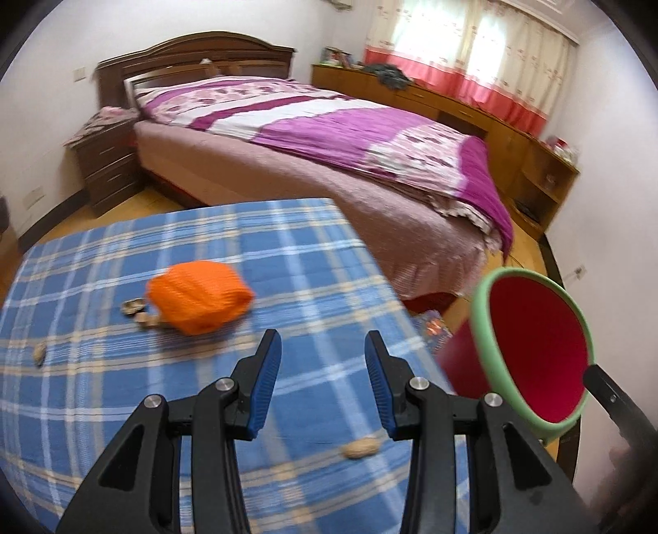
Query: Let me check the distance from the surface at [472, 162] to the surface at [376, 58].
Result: 2672 mm.
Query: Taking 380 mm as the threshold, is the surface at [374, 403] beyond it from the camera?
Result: No.
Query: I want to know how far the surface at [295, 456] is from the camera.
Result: 147 mm.
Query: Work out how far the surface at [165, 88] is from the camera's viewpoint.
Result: 1132 mm.
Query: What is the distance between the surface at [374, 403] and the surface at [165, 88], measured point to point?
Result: 2035 mm.
